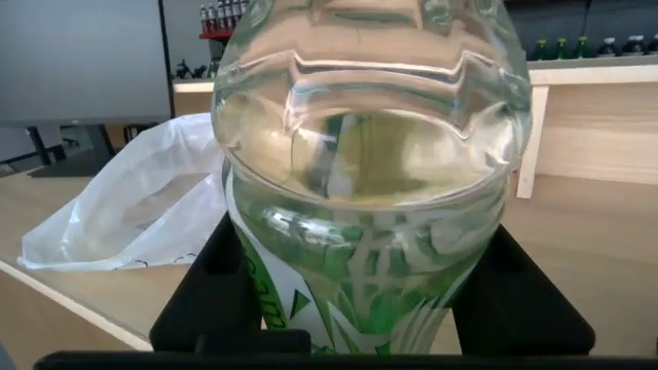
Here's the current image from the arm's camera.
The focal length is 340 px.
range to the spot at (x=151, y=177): 552 mm
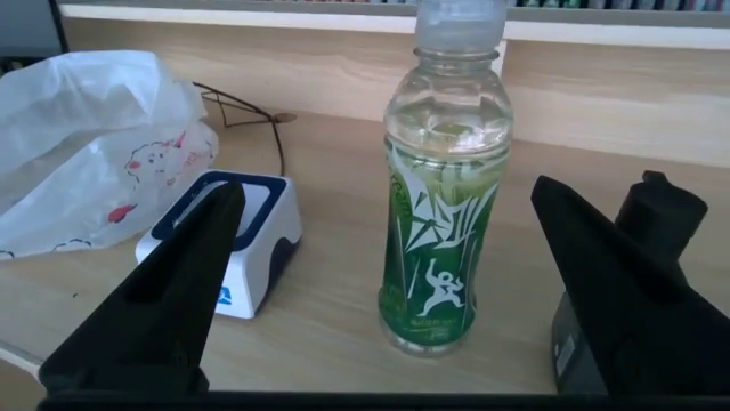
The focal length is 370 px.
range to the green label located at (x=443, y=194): 181 mm
